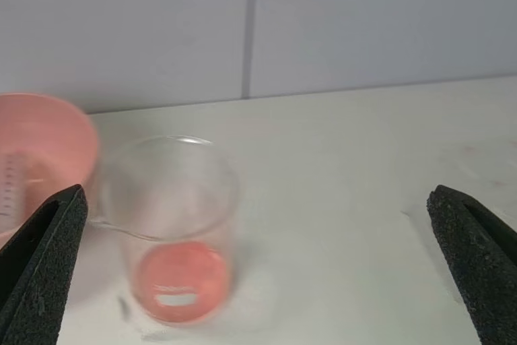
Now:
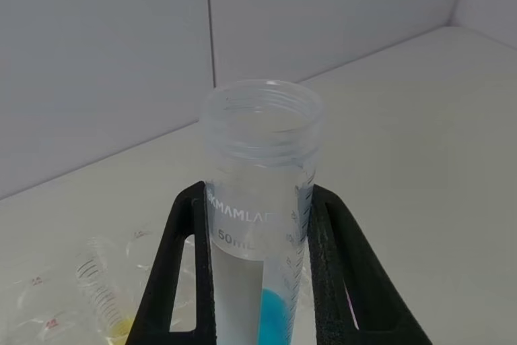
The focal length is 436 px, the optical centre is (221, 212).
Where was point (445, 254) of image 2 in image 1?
out of view
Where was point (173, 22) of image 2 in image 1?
out of view
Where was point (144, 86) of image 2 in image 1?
out of view
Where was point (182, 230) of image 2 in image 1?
on the gripper
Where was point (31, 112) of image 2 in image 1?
[454, 10]
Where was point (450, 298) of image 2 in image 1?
out of view
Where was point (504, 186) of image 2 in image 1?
out of view
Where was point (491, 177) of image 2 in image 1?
out of view
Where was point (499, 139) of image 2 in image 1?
out of view
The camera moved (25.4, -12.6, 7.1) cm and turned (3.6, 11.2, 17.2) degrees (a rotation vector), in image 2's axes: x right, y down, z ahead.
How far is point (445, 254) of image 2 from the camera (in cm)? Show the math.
Same point in image 1: out of view, so can't triangulate
Estimated depth: about 37.5 cm
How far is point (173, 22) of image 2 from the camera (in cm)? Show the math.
Same point in image 1: out of view, so can't triangulate
Estimated depth: about 41.3 cm
